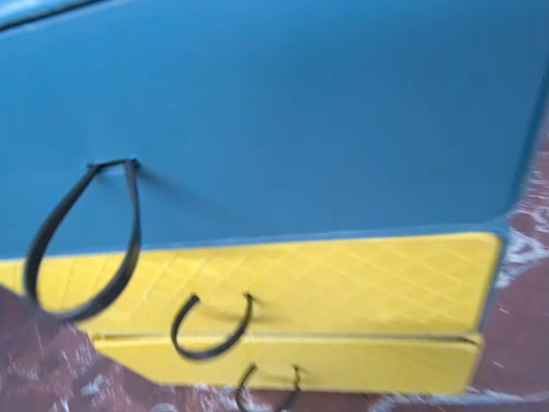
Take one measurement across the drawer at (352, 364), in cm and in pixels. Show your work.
True size ≈ 18.4 cm
Endpoints: (122, 364), (476, 364)
Apparent size = 476 - 122 = 354 px
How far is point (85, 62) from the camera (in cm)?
8.0
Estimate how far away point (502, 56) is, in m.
0.069
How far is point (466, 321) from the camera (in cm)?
15.0
